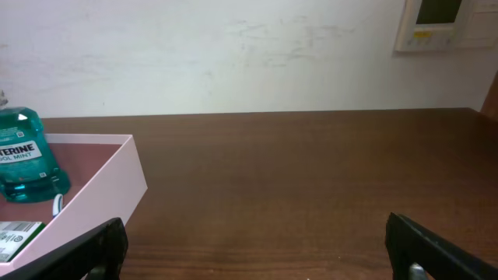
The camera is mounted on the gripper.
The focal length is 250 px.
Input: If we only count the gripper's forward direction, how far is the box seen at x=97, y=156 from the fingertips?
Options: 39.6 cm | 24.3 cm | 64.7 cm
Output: 24.3 cm
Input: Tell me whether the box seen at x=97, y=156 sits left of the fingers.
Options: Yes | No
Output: Yes
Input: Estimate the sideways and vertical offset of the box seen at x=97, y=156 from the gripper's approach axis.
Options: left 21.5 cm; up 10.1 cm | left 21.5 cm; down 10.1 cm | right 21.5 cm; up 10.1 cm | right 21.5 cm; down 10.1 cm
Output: left 21.5 cm; down 10.1 cm
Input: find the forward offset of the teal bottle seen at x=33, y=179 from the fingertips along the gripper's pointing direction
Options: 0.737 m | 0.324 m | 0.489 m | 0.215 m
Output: 0.215 m
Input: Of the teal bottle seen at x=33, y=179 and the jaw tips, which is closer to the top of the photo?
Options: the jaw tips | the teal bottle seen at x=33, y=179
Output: the teal bottle seen at x=33, y=179
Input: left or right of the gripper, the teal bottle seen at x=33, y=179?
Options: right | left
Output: left
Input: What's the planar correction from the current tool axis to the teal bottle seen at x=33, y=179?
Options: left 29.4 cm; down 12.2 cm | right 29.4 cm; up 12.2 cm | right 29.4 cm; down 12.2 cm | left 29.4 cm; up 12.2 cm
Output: left 29.4 cm; down 12.2 cm
